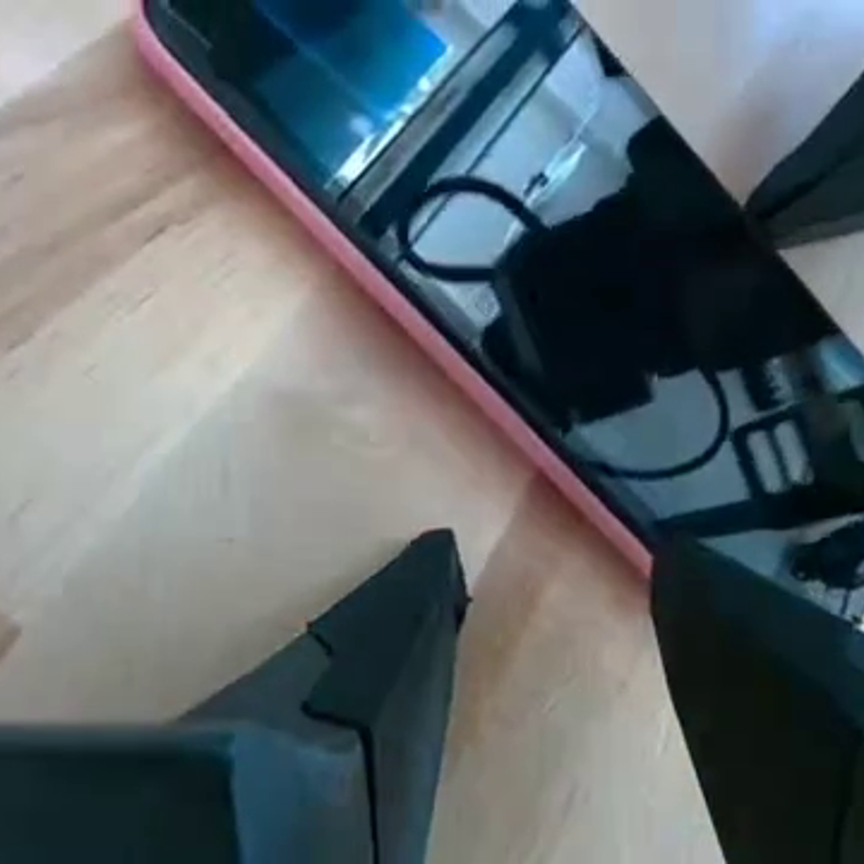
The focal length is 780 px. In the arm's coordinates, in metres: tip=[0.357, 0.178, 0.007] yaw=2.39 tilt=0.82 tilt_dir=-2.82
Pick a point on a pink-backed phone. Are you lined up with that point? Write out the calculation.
Pink-backed phone: at (262, 166)
Where the gripper would land if it went straight down: (540, 582)
Gap right in the image ≈ -0.048 m
Gap up in the image ≈ 0.050 m
Image right, in the arm's axes = (cos(yaw), sin(yaw)) = (cos(2.39), sin(2.39)) = (-0.731, 0.683)
Image up, in the arm's axes = (-sin(yaw), cos(yaw)) = (-0.683, -0.731)
Move = gap right * image right + gap up * image up = -0.048 * (-0.731, 0.683) + 0.050 * (-0.683, -0.731) = (0.001, -0.069) m
Goal = tip + move = (0.357, 0.178) + (0.001, -0.069) = (0.358, 0.109) m
Length of the move = sqrt(0.001^2 + (-0.069)^2) = 0.069 m
Lined up (within 0.02 m)? 0.069 >= 0.02, so no
